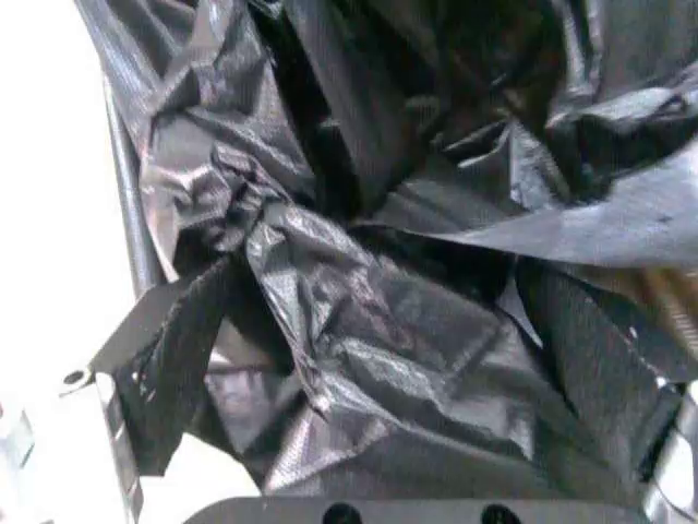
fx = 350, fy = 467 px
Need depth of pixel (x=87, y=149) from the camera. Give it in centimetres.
18.2cm.

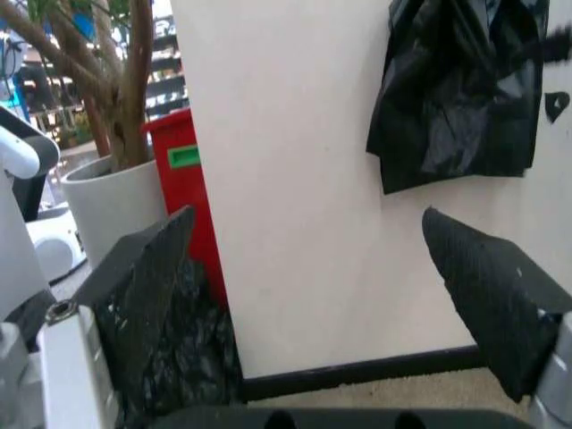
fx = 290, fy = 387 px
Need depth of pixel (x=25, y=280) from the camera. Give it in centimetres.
76.7cm.

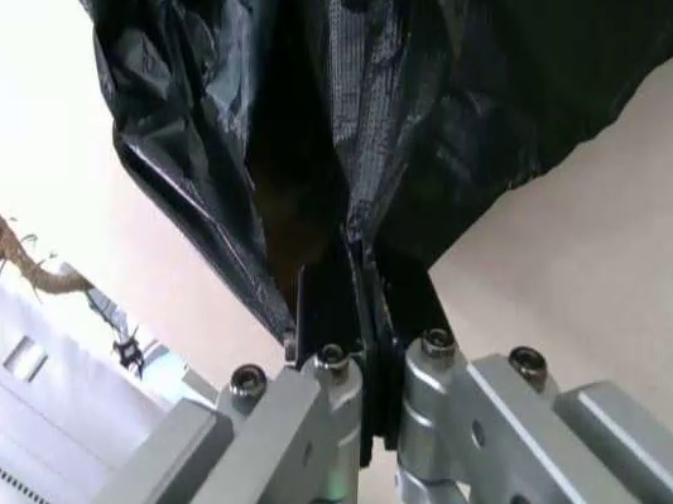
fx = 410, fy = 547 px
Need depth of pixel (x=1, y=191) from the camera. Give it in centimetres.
53.0cm.

